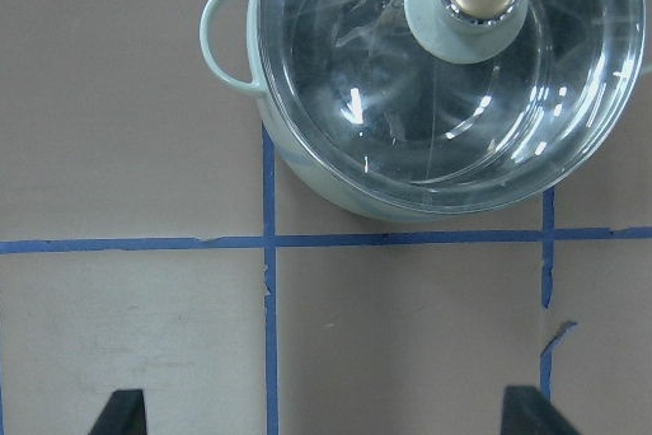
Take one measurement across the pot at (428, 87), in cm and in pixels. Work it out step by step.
Actual size: about 24.4 cm
Opposite edges: (234, 89), (632, 89)
Size in pixels = 632 - 234 = 398 px
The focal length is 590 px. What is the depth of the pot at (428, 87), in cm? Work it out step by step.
Distance = focal length * actual size / size in pixels = 590 * 24.4 / 398 = 36.2 cm
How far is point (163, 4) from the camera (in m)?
0.48
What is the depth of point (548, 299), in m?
0.51
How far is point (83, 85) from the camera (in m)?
0.49
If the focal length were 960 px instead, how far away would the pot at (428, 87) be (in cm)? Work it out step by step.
Distance = focal length * actual size / size in pixels = 960 * 24.4 / 398 = 58.9 cm
